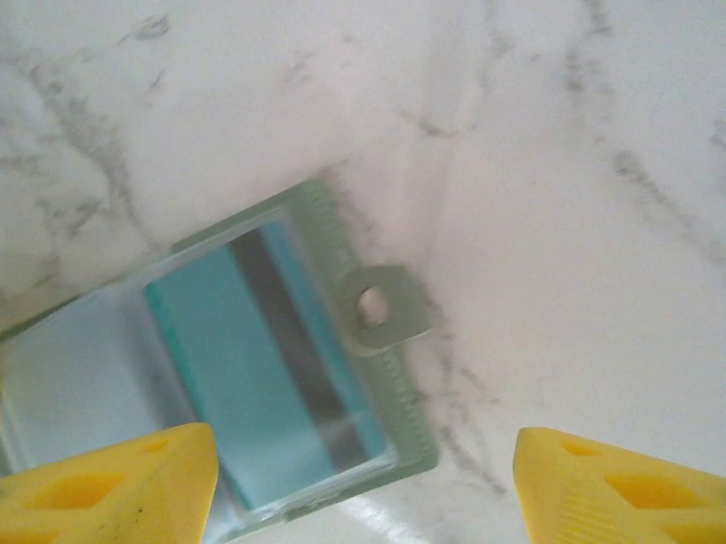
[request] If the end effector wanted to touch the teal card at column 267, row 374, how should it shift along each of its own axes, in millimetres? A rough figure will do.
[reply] 33 mm left; 20 mm down; 51 mm forward.
